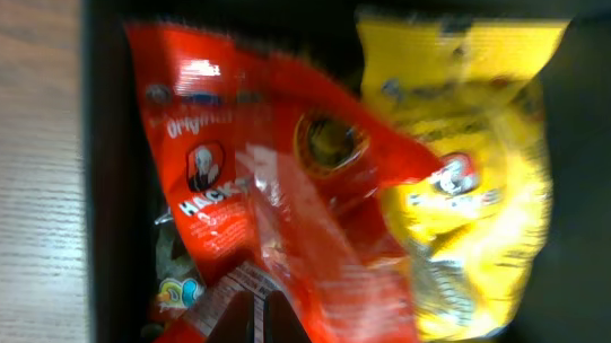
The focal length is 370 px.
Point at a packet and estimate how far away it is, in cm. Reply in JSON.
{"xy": [451, 88], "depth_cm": 14.5}
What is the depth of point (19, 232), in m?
0.174
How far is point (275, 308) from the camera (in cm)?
8.1
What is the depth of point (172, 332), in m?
0.126
